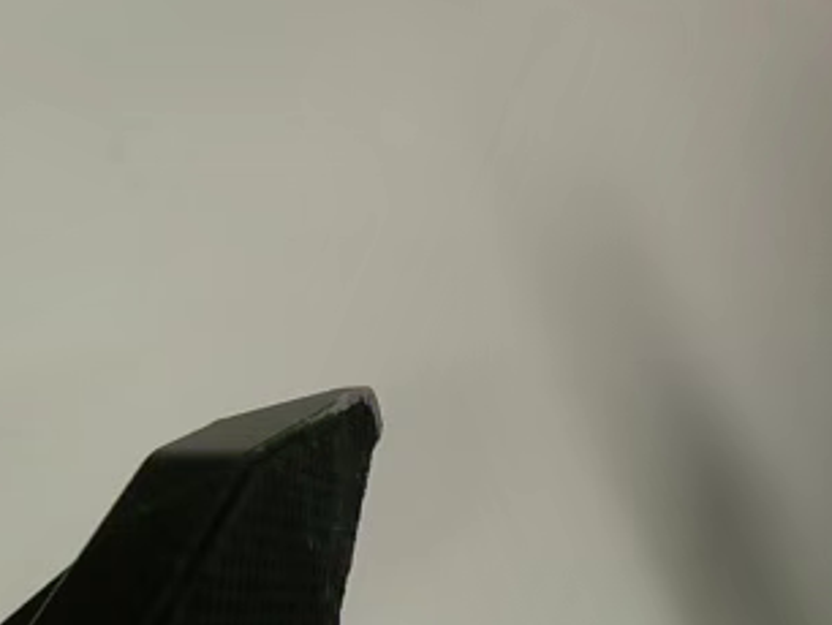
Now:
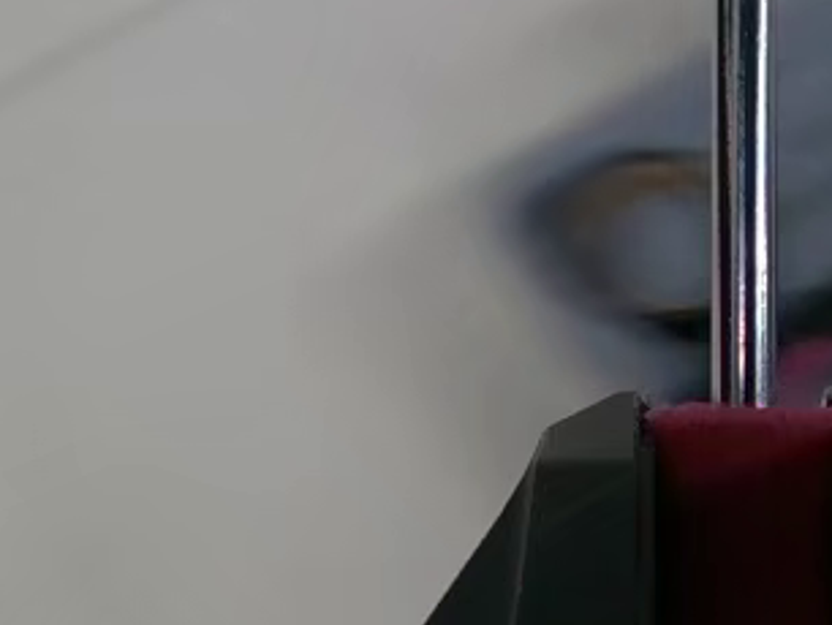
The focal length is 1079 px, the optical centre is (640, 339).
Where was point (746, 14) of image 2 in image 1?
moved
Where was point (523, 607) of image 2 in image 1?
on the gripper
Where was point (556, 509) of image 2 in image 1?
on the gripper
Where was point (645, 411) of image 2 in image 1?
on the gripper
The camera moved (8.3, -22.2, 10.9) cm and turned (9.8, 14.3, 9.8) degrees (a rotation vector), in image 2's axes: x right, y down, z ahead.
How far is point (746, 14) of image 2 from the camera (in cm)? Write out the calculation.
In image 1: it moved, so can't triangulate
Depth ≈ 9.6 cm
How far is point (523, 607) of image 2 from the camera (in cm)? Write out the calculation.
In image 1: it moves with the camera, so can't triangulate
Depth ≈ 6.5 cm
